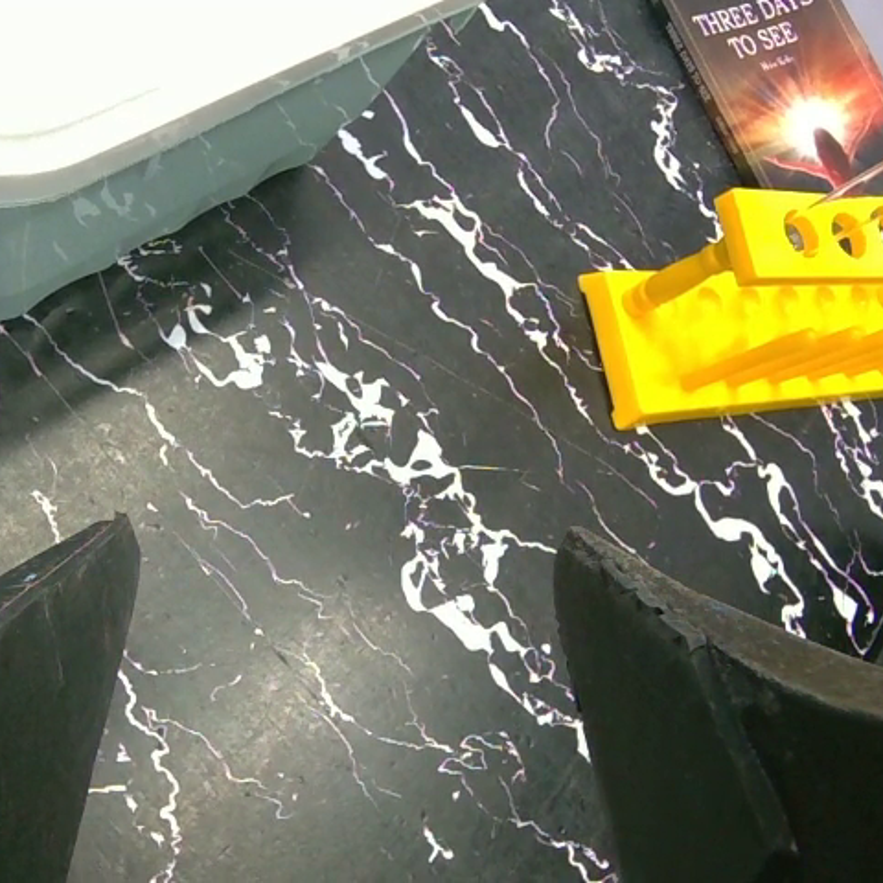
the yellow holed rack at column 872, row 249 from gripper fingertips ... 32 centimeters
